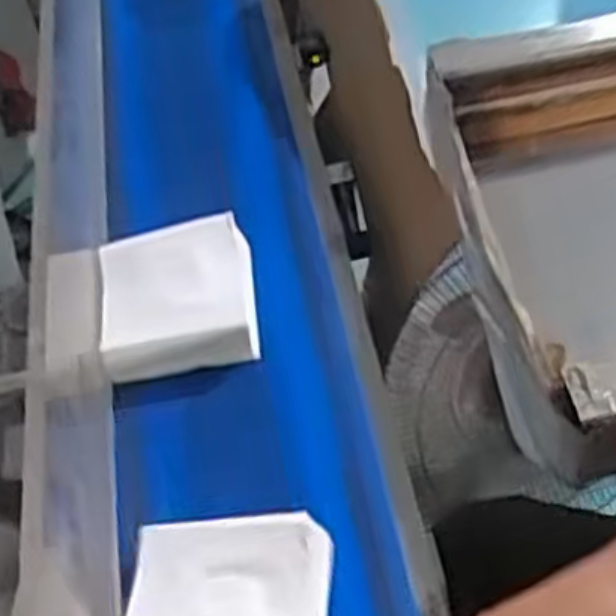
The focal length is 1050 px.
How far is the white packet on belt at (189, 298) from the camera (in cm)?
63.7
